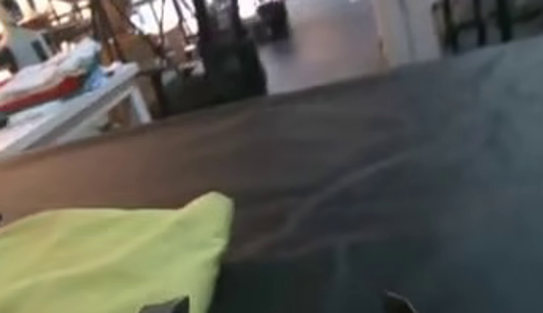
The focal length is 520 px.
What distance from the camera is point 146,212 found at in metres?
0.39

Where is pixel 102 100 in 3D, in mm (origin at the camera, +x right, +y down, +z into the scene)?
(-398, -129, 1228)

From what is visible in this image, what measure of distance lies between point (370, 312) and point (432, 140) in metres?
0.20

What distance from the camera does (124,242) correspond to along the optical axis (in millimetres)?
356

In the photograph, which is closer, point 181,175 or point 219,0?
point 181,175

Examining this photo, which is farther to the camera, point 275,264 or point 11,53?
point 11,53

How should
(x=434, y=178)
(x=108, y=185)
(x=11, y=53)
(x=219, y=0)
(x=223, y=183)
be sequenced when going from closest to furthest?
(x=434, y=178) → (x=223, y=183) → (x=108, y=185) → (x=219, y=0) → (x=11, y=53)

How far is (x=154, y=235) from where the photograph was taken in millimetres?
347

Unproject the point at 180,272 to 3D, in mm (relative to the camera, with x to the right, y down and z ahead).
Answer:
(-57, 72, 321)

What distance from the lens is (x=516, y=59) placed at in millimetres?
528

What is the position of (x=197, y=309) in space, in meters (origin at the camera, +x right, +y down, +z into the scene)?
(-0.043, 0.089, 0.299)

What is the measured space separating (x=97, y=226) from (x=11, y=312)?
0.293 feet

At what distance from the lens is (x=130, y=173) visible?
58.4cm

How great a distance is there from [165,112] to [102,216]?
1.72 meters

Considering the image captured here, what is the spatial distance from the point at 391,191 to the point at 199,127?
1.095ft

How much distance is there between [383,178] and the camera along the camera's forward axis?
39.7 centimetres

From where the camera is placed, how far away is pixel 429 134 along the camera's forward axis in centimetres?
43.9

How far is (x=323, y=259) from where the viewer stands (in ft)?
1.08

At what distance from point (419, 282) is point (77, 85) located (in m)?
1.08

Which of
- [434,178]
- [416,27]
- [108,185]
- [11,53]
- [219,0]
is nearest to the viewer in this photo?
[434,178]

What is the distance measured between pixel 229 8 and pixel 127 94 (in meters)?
0.91

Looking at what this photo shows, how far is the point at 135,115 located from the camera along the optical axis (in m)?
1.40

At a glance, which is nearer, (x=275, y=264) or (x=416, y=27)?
(x=275, y=264)
